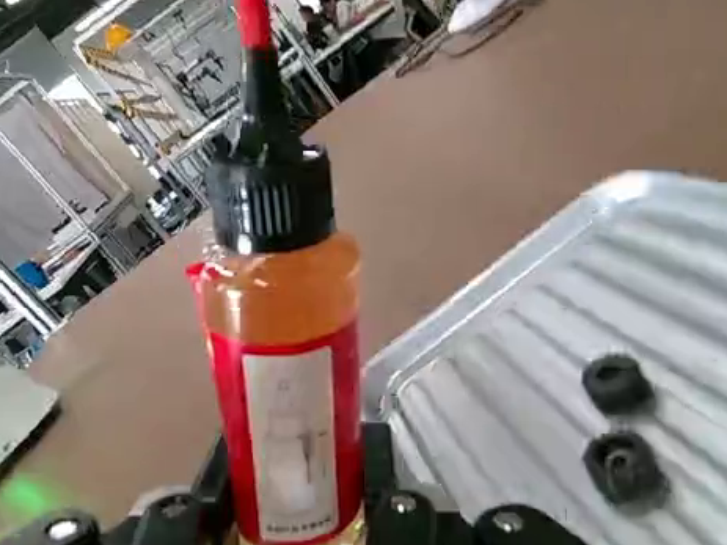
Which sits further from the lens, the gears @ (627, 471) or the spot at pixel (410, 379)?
The spot at pixel (410, 379)
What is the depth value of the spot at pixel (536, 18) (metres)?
0.833m
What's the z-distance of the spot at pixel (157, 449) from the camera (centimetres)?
46.2cm
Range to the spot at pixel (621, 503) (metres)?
0.199m
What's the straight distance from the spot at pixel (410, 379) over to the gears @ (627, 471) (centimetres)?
13.8cm
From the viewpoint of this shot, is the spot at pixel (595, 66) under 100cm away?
Yes
